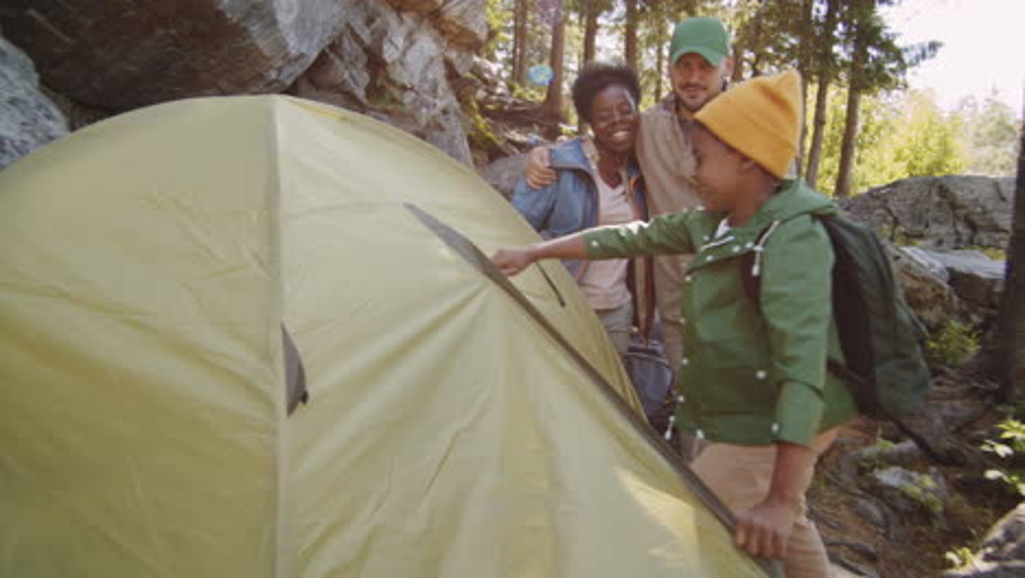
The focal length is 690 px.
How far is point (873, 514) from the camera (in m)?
4.346
